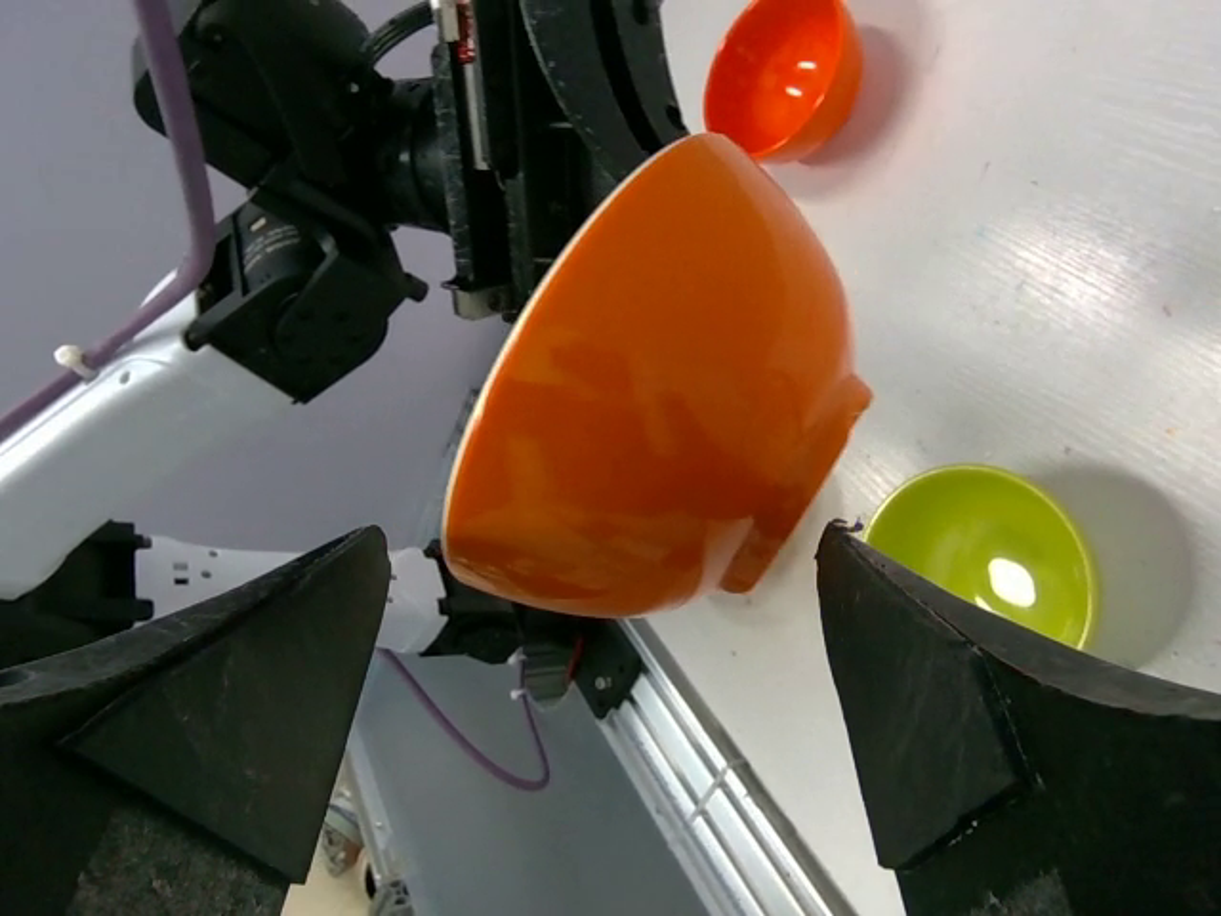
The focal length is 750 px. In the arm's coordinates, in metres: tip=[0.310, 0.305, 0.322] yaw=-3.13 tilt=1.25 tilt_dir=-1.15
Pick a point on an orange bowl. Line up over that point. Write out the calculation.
Orange bowl: pixel (672, 401)
Spot straight below the gripper: (1087, 572)
Offset right in the picture ~ 0.028 m (measured parallel to the ground, though from here the point appears left of the landing spot)
Offset up in the picture ~ 0.023 m
Picture right, in the arm's axes = (cos(yaw), sin(yaw)) = (cos(-3.13), sin(-3.13)) = (-1.000, -0.012)
Picture up, in the arm's axes = (-sin(yaw), cos(yaw)) = (0.012, -1.000)
Move = offset right * picture right + offset up * picture up = 0.028 * (-1.000, -0.012) + 0.023 * (0.012, -1.000) = (-0.028, -0.023) m
Goal = tip + move = (0.310, 0.305) + (-0.028, -0.023) = (0.282, 0.282) m
Length of the move = sqrt((-0.028)**2 + (-0.023)**2) = 0.036 m
Lined up already (within 0.02 m)? 0.036 >= 0.02, so no
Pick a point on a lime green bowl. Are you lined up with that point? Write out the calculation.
Lime green bowl: pixel (977, 529)
Spot straight below the gripper: (1087, 572)
Offset right in the picture ~ -0.060 m
Offset up in the picture ~ 0.023 m
Picture right, in the arm's axes = (cos(yaw), sin(yaw)) = (cos(-3.13), sin(-3.13)) = (-1.000, -0.012)
Picture up, in the arm's axes = (-sin(yaw), cos(yaw)) = (0.012, -1.000)
Move = offset right * picture right + offset up * picture up = -0.060 * (-1.000, -0.012) + 0.023 * (0.012, -1.000) = (0.060, -0.022) m
Goal = tip + move = (0.310, 0.305) + (0.060, -0.022) = (0.370, 0.283) m
Length of the move = sqrt(0.060**2 + (-0.022)**2) = 0.064 m
Lined up (within 0.02 m)? 0.064 >= 0.02, so no
